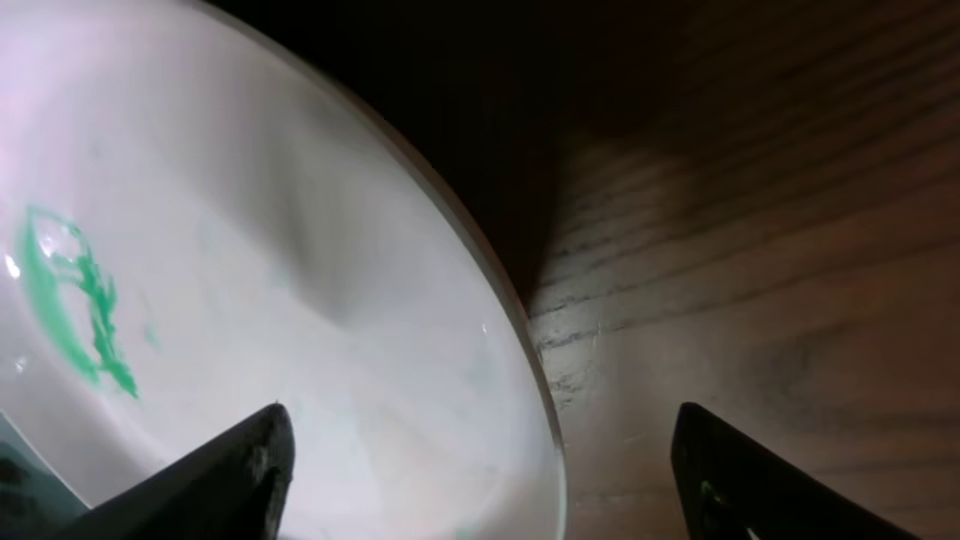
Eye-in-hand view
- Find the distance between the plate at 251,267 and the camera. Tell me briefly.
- About 0.123 metres from the camera.
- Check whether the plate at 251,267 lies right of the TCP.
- no
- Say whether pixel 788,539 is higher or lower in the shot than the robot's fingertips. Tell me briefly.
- Pixel 788,539 is lower in the shot.
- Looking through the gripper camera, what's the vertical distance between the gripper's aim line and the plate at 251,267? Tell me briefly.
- Nudge it 0.020 metres up.
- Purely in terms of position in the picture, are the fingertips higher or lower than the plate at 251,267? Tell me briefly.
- In the picture, the fingertips appear lower than the plate at 251,267.
